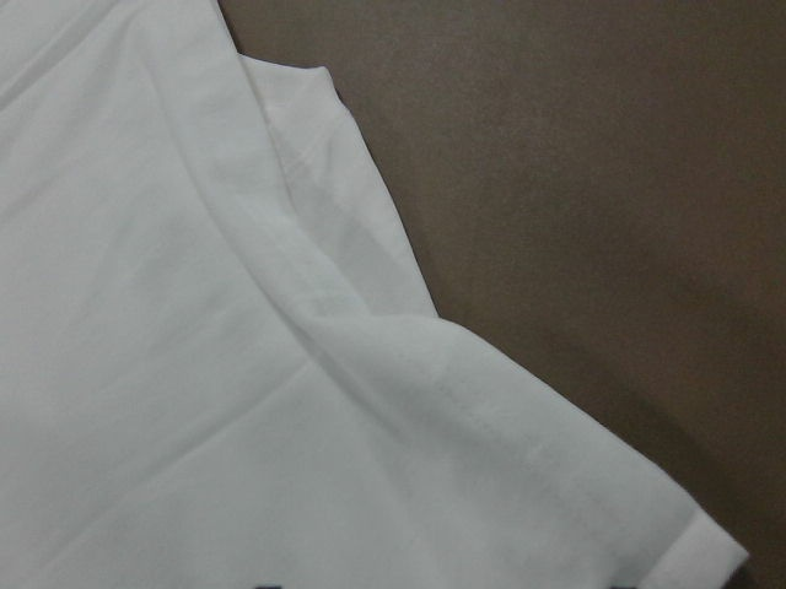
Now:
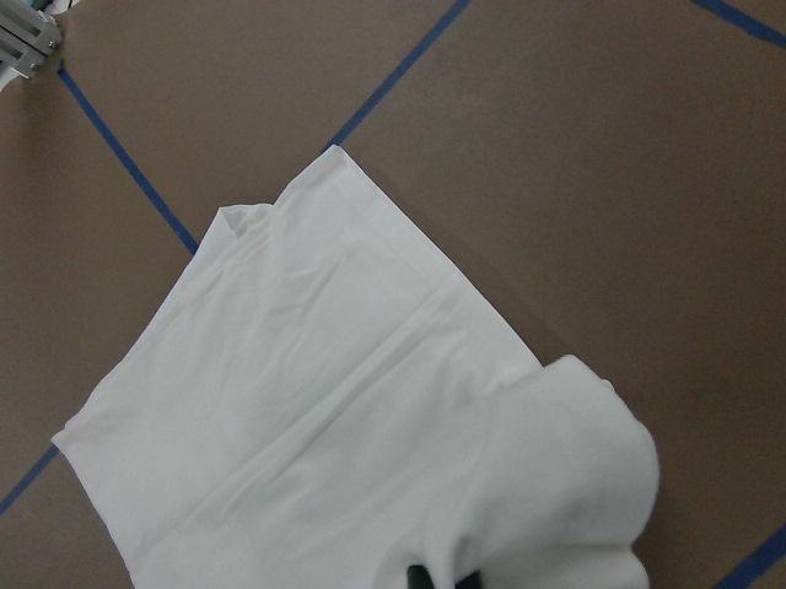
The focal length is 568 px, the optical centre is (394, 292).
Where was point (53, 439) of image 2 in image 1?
out of view
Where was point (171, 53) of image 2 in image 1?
out of view
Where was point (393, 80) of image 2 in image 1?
out of view
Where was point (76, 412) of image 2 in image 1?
out of view
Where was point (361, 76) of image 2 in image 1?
out of view
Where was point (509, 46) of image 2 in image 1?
out of view
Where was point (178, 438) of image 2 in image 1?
out of view
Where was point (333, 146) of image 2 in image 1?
out of view
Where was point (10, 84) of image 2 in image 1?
out of view
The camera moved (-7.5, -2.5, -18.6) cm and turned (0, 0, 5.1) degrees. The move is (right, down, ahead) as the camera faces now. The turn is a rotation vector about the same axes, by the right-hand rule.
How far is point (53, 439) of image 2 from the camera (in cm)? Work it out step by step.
Same point in image 1: out of view, so can't triangulate
Depth by eye: about 50.6 cm
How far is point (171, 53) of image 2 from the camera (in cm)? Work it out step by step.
Same point in image 1: out of view, so can't triangulate
Depth by eye: about 57.1 cm
